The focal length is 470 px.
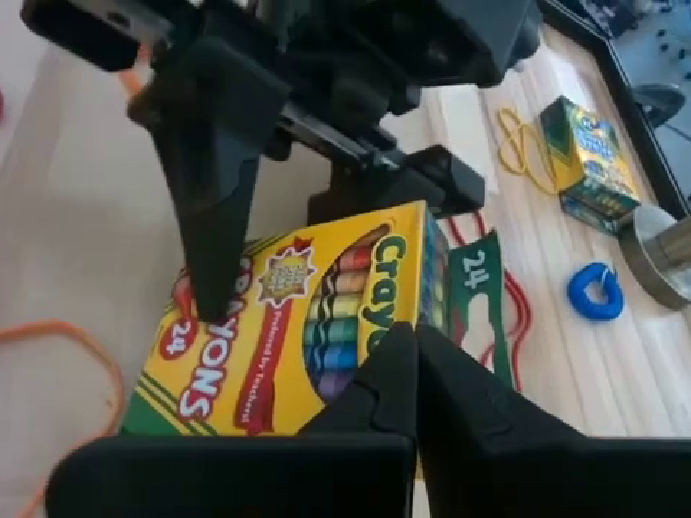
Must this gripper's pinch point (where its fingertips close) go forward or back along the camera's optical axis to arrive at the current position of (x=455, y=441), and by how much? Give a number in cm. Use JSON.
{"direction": "back", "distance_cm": 4.2}

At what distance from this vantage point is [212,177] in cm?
14.5

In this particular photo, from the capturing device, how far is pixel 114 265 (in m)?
0.183

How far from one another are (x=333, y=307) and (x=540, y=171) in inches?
12.29

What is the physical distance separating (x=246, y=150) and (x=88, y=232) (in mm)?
81

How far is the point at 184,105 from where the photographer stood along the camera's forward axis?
14.8 centimetres

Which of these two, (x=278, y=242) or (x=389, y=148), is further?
(x=389, y=148)

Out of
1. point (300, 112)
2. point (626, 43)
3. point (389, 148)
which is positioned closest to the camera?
point (300, 112)

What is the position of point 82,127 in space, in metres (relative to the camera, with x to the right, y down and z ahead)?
(-0.110, -0.055, 0.202)

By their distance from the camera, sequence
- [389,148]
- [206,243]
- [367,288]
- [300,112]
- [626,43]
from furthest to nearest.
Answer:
[626,43], [389,148], [300,112], [206,243], [367,288]

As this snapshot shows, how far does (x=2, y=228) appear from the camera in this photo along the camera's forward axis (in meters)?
0.170

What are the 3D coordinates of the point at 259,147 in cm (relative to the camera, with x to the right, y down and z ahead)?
(-2.6, -3.5, 14.8)

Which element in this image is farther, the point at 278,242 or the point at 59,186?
the point at 59,186

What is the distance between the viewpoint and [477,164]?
0.334m

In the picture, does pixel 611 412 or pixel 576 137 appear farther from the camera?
pixel 576 137

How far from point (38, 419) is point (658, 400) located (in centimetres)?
35.8

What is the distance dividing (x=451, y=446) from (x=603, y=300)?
31.5 cm

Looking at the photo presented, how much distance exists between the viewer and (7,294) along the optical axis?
0.531 ft

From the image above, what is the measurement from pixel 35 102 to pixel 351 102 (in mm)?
131

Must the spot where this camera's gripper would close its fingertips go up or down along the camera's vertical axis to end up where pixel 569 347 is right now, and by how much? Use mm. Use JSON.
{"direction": "down", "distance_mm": 37}

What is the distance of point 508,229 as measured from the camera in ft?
1.040

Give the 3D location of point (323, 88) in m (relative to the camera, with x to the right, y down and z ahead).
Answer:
(-0.008, -0.064, 0.175)

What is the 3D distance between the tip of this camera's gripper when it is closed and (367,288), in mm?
22

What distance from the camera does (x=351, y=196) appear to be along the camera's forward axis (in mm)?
198

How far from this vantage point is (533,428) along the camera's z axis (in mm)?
59

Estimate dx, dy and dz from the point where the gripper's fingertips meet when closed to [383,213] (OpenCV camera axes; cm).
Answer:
(-0.6, -3.3, 2.6)

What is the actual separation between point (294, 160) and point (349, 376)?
0.535ft
